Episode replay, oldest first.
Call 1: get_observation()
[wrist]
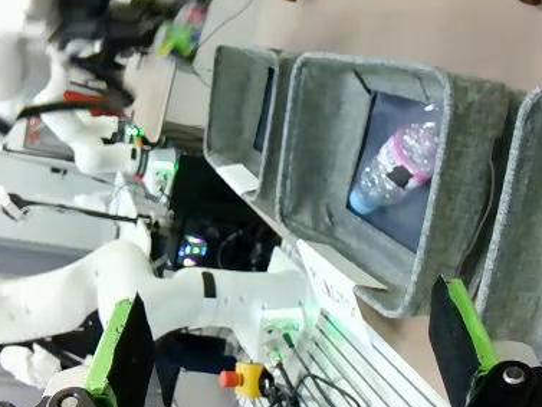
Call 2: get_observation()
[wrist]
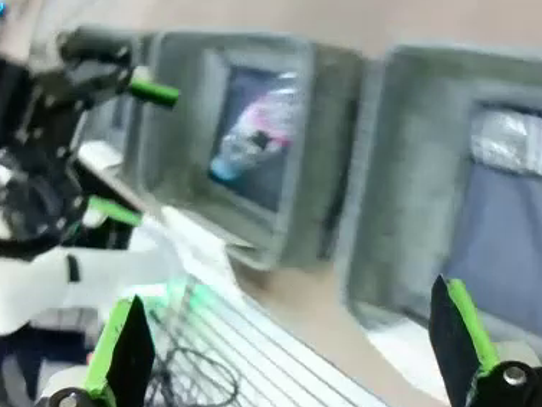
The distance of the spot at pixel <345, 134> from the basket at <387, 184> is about 3 inches.
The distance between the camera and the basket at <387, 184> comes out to 17 inches.
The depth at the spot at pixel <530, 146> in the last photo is 15 inches.
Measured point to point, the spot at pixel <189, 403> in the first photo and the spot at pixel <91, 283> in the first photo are 95 inches apart.
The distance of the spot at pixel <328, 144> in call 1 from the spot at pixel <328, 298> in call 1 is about 8 inches.
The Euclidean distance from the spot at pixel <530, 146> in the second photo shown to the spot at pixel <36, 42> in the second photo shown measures 75 inches.
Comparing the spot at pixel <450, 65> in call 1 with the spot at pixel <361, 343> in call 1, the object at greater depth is the spot at pixel <361, 343> in call 1.
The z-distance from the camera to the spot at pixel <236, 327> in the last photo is 34 inches.
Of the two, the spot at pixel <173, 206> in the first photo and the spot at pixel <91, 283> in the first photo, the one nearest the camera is the spot at pixel <91, 283> in the first photo.
